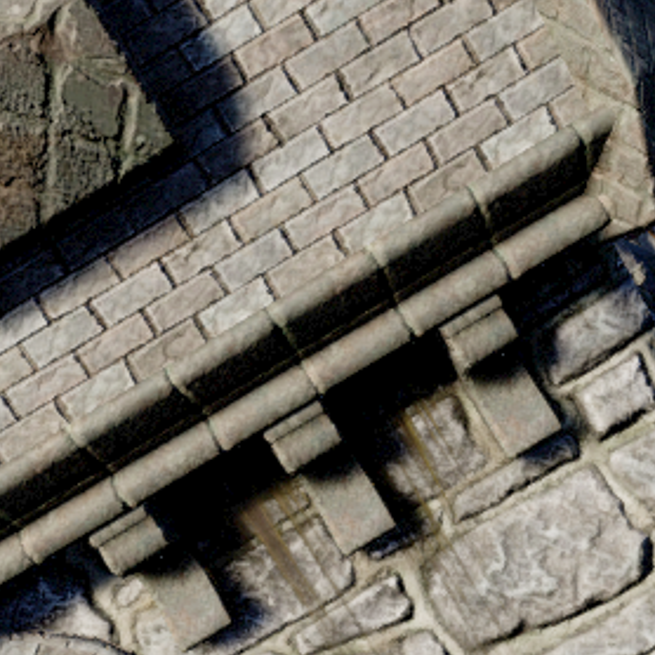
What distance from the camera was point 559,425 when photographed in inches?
155

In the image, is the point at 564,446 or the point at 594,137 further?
the point at 564,446

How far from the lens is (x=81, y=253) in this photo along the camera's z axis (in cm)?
338

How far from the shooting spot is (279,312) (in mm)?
3413

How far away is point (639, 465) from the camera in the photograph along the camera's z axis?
13.7 ft

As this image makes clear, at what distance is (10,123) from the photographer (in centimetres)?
293

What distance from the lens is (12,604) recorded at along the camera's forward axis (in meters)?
4.01

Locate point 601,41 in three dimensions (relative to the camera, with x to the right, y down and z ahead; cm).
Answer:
(118, -123, 332)

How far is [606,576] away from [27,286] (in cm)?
342

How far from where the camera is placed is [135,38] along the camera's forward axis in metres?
3.31

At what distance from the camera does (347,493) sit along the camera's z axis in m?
3.96

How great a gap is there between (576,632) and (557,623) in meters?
0.12

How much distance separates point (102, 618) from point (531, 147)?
328 cm

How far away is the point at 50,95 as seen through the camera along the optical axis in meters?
2.93

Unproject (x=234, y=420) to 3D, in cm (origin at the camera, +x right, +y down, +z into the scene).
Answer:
(-45, 45, 358)

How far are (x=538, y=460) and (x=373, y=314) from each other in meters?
1.32

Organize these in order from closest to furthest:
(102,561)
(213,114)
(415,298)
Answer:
(213,114) → (415,298) → (102,561)

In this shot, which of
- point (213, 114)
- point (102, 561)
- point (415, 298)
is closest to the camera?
point (213, 114)

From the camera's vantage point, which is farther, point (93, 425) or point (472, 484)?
point (472, 484)

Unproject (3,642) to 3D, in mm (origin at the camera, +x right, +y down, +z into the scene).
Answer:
(-1734, 1685, 3951)

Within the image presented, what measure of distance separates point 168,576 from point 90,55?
8.48 feet

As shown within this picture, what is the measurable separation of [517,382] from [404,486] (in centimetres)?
82

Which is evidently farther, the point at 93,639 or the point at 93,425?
the point at 93,639
